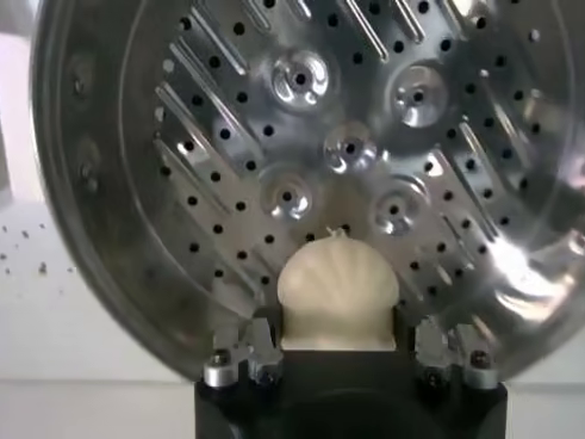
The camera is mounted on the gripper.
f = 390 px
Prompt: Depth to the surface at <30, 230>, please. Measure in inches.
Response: That's 16 inches.

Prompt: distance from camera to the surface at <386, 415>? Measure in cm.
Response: 13 centimetres.

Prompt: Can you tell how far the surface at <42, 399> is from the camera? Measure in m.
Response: I'd estimate 0.47 metres.

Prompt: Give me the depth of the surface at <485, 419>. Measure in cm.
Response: Roughly 12 centimetres from the viewpoint.

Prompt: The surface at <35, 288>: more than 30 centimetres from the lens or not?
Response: Yes.

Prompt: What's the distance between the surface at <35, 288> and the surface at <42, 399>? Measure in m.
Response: Estimated: 0.14 metres.

